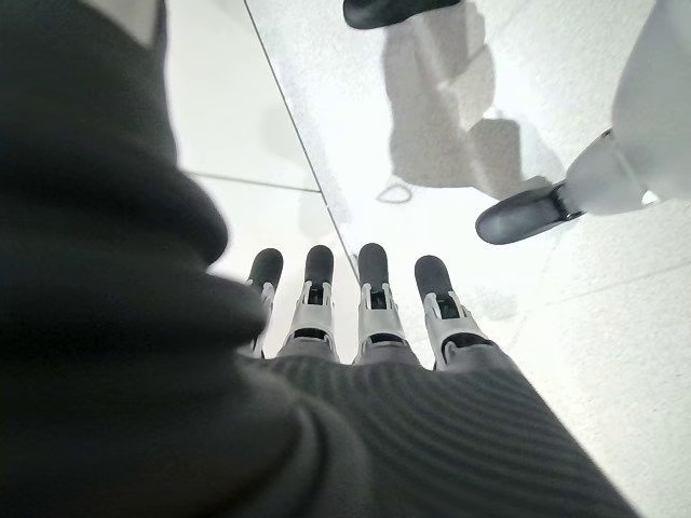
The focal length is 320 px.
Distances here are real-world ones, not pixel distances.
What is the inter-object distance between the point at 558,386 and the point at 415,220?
32.4cm

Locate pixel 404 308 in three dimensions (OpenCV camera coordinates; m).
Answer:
(0.143, 0.076, 0.523)

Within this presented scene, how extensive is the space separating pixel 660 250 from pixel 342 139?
17.78 inches

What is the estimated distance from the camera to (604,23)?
0.379 m

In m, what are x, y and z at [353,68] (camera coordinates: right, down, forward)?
(0.056, -0.291, 0.483)

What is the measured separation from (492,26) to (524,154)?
174 millimetres

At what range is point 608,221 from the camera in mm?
418

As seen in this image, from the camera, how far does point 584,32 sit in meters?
0.389

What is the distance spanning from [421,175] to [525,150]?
0.135 meters

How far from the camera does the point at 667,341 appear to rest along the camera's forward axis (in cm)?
41.6

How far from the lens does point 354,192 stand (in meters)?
0.511

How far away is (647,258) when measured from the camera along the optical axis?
1.345 feet

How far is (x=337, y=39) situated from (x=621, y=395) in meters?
0.662

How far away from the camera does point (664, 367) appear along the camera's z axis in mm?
421

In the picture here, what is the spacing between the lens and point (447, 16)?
1.429 ft

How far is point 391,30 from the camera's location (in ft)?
1.509

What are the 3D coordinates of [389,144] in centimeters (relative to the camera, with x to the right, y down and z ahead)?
(11.0, -17.7, 48.3)

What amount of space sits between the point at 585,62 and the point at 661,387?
44.8 centimetres
